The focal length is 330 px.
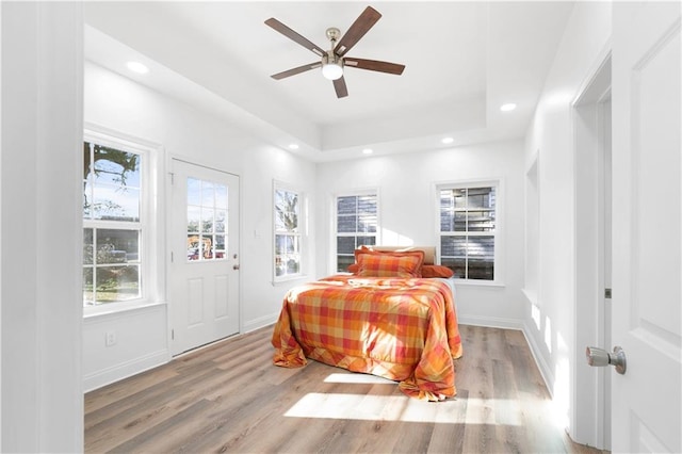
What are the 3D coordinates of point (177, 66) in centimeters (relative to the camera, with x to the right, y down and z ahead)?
(-137, -135, 275)

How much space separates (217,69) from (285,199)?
2227mm

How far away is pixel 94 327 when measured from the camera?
257 centimetres

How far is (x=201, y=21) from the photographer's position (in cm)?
268

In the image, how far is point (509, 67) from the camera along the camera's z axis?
2.68 m

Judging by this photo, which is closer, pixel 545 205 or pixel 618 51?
pixel 618 51

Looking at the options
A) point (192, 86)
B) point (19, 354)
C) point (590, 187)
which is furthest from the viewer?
point (192, 86)

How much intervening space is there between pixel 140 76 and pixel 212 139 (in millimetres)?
982

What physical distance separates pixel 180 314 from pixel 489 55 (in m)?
3.63

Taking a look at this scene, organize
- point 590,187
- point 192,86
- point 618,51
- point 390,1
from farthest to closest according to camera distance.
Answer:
point 192,86 → point 390,1 → point 590,187 → point 618,51

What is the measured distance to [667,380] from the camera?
632 mm

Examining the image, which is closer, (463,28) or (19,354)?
(19,354)

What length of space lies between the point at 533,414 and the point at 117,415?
2773 millimetres

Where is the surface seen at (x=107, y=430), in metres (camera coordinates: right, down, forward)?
(-1.44, 1.25, 2.02)

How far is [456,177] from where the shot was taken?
15.4 feet

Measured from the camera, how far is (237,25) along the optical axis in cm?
271

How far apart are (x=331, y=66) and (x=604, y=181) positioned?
202 centimetres

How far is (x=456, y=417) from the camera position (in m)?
2.14

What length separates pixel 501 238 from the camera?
4441mm

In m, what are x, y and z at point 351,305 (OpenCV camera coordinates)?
(0.09, 0.69, 2.89)

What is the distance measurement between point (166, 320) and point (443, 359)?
8.30 ft

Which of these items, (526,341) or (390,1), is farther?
(526,341)

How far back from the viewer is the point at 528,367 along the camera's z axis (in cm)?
295
